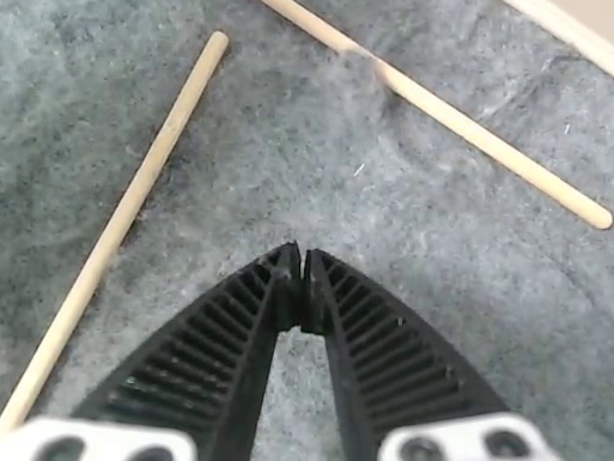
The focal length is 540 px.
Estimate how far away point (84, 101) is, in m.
0.170
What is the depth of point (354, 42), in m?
0.172
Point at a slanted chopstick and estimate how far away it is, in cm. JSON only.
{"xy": [116, 234], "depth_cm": 15.6}
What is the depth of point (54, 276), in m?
0.155
